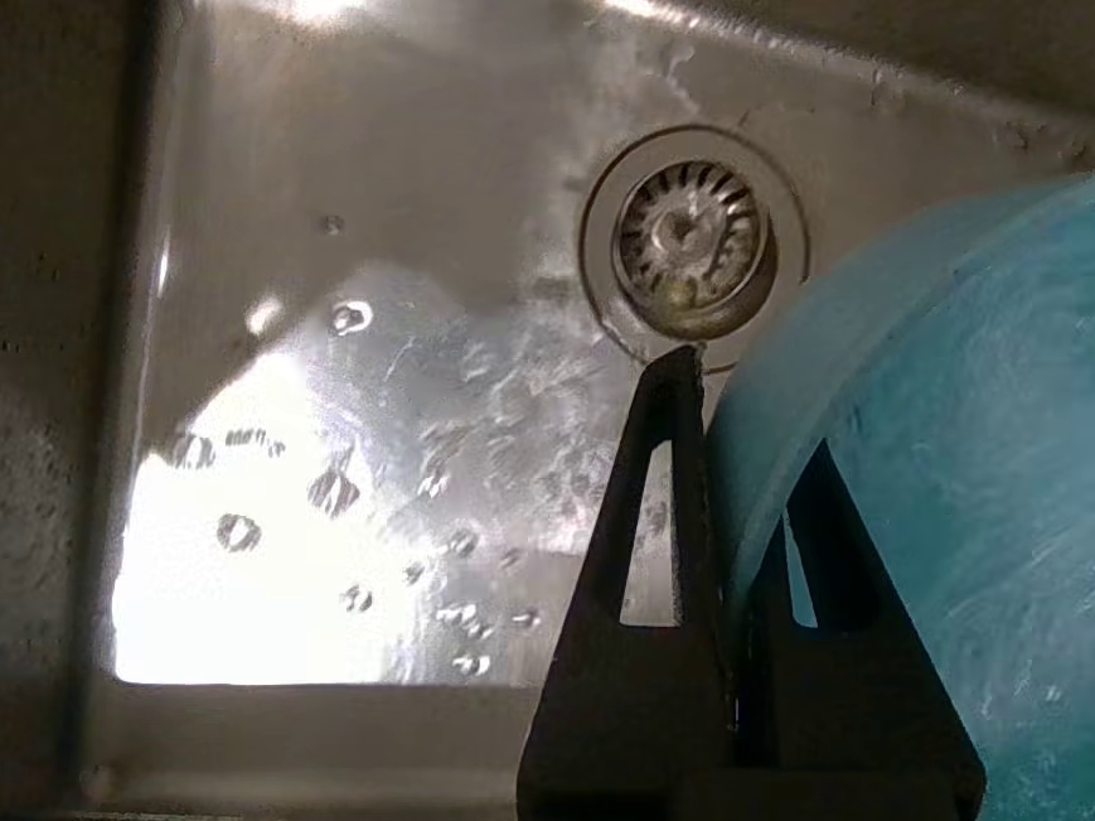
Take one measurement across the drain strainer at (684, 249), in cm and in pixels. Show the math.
Real size ≈ 10.8 cm
Edges: (613, 333), (763, 156)
Size in pixels = √((763 - 613)² + (333 - 156)²) = 232 px
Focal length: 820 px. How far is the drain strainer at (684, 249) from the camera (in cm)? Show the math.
Depth = focal length × real size / size in pixels = 820 × 10.8 / 232 = 38.2 cm
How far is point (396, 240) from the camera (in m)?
0.333
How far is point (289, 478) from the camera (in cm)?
33.0
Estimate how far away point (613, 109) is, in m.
0.355
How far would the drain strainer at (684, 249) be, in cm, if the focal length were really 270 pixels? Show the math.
Depth = focal length × real size / size in pixels = 270 × 10.8 / 232 = 12.6 cm
